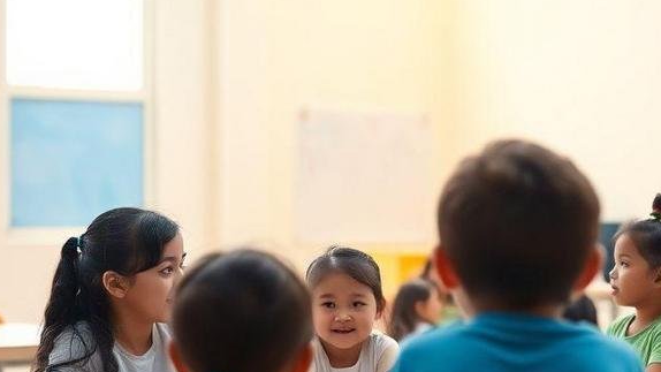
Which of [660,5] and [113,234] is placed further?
[660,5]

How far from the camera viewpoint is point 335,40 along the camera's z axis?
10241 millimetres

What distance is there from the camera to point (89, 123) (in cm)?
930

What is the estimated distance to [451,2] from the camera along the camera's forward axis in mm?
10862

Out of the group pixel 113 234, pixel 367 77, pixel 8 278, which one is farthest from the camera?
pixel 367 77

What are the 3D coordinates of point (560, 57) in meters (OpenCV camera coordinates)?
(1.61, -0.90, 10.04)

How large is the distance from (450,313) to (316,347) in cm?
380

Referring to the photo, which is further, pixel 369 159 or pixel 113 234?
pixel 369 159

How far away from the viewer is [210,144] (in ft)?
31.9

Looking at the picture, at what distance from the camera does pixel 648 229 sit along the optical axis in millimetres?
3446

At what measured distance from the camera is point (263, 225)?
385 inches

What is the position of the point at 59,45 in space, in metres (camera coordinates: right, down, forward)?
(-1.72, -0.89, 9.26)

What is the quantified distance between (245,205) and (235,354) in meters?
7.98

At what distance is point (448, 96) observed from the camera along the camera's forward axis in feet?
35.6

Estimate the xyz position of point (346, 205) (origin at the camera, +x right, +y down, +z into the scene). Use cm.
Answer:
(11, 14, 1018)

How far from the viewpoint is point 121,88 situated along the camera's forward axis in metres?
9.47

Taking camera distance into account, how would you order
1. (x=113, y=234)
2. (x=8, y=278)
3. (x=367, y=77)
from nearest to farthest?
(x=113, y=234)
(x=8, y=278)
(x=367, y=77)

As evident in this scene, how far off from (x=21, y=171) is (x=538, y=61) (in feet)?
12.1

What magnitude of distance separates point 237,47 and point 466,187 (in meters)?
8.16

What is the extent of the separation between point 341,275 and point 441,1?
8.01m

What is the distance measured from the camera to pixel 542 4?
400 inches

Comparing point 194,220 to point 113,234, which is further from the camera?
point 194,220

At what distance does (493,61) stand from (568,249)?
906 cm
